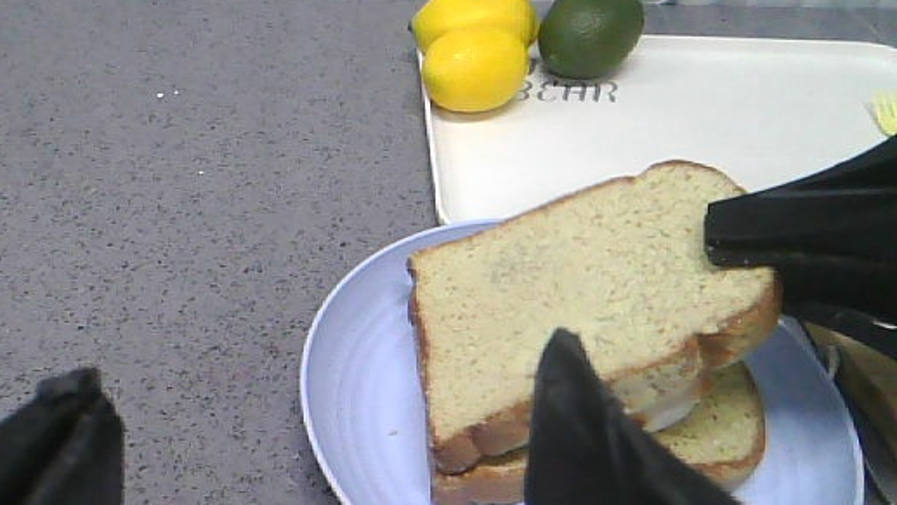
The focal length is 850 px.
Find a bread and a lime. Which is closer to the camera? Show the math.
Bread: at (587, 283), depth ≈ 34.0 cm
Lime: at (590, 26), depth ≈ 58.8 cm
Compare the depths: 34.0 < 58.8
Closer to the camera: bread
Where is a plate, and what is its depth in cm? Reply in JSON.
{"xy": [377, 389], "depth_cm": 38.2}
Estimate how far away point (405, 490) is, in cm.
34.2
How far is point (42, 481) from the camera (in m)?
0.087
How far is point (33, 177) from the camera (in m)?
0.516
